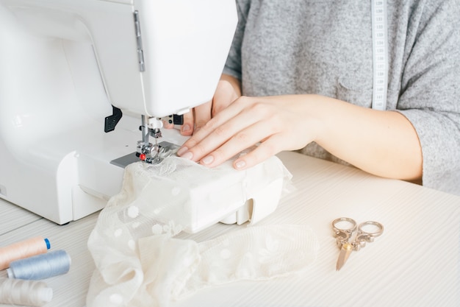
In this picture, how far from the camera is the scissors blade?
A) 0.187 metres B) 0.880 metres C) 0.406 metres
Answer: B
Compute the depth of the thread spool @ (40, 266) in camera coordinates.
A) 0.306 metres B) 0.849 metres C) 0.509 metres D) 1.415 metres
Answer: B
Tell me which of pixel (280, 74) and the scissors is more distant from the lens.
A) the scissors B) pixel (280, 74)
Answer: B
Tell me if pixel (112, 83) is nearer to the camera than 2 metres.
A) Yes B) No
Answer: A
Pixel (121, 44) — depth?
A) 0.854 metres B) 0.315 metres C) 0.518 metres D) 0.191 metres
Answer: A
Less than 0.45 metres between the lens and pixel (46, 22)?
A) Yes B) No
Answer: B
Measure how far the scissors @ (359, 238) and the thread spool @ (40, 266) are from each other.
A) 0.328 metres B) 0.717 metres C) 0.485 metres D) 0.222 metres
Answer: A
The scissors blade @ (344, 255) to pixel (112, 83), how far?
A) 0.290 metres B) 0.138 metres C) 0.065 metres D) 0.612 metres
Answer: A
